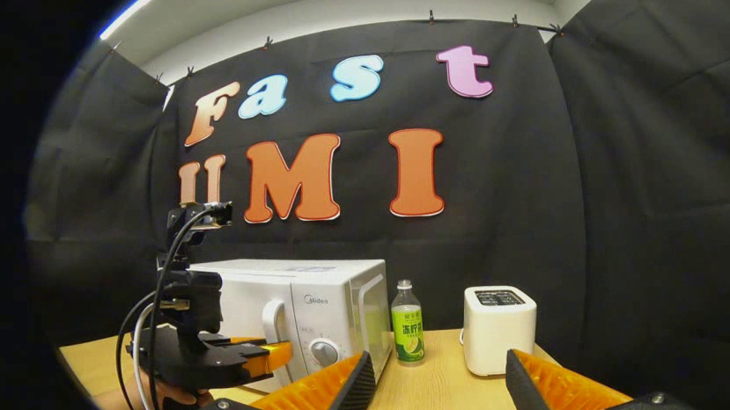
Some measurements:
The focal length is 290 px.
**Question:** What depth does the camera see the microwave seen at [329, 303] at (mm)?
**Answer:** Approx. 342mm

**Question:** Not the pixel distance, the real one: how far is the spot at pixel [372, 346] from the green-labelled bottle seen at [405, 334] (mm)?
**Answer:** Approx. 106mm

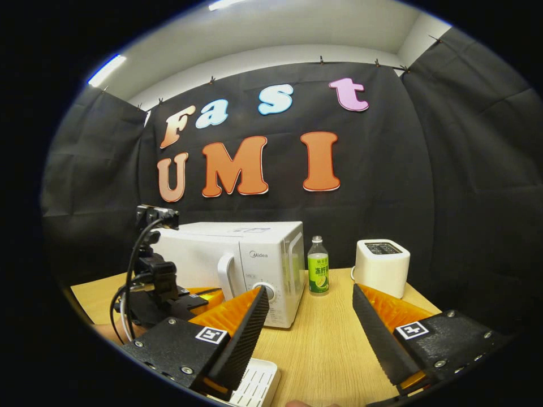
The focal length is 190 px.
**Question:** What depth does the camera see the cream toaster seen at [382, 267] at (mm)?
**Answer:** Approx. 316mm

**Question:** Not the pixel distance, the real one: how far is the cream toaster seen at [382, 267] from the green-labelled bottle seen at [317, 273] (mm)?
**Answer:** Approx. 191mm

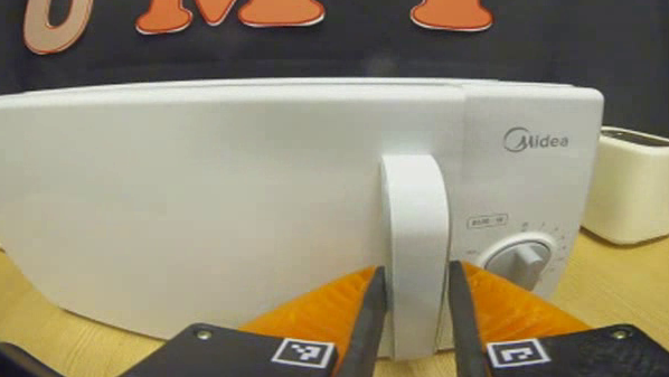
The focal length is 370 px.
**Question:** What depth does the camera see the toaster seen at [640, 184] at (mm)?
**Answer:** Approx. 262mm

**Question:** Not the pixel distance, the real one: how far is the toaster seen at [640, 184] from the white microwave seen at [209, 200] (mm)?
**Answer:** Approx. 372mm

